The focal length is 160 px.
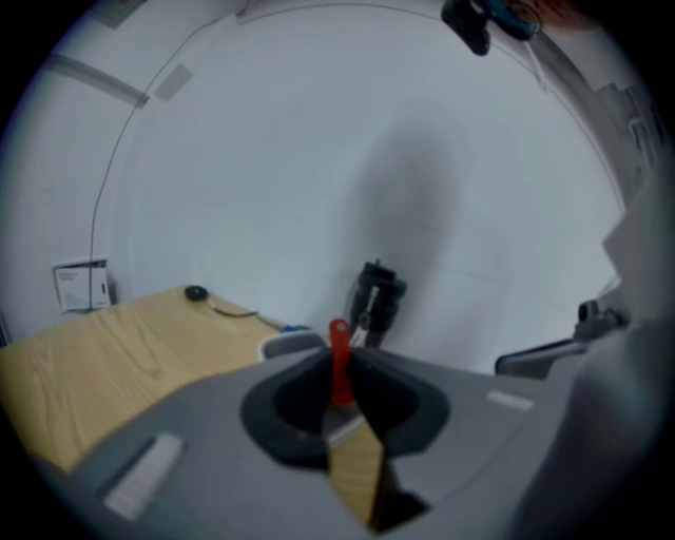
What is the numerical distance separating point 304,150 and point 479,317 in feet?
1.97

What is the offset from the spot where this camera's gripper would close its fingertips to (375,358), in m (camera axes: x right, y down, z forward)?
(0.013, -0.003, -0.027)

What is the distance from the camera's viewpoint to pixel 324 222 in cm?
32.9

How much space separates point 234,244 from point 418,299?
45.8 centimetres

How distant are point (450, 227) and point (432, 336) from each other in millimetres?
266

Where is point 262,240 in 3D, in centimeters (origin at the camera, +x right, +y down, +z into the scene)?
(-17.9, -6.9, 34.7)

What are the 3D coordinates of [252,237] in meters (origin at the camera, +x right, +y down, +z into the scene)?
(-0.205, -0.078, 0.347)

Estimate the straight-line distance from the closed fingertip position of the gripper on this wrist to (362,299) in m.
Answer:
0.16

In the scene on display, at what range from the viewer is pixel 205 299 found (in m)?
0.35

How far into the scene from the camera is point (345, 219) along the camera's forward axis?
32.5 cm

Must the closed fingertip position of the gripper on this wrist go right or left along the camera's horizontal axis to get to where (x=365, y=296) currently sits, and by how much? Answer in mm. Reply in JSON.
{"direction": "right", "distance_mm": 36}

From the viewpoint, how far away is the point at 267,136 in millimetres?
306

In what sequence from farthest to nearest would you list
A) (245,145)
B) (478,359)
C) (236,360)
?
1. (478,359)
2. (245,145)
3. (236,360)

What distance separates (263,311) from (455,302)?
1.555ft

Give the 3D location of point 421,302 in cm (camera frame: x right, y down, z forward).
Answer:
(18.7, 7.2, 33.6)

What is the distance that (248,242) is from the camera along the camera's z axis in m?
0.35

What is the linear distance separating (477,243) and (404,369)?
40.0 cm

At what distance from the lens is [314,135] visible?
300mm

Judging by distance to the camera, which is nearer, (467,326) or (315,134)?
(315,134)

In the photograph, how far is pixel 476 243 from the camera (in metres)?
0.31

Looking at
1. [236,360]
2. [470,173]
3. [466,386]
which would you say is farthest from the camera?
[470,173]

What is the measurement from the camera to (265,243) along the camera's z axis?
34.7 cm

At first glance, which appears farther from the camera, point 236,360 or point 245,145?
point 245,145

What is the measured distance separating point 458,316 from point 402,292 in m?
0.21

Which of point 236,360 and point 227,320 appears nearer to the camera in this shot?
point 236,360

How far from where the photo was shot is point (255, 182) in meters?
0.33

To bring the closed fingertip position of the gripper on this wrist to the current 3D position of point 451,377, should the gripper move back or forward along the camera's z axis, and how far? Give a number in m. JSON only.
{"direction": "back", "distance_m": 0.059}
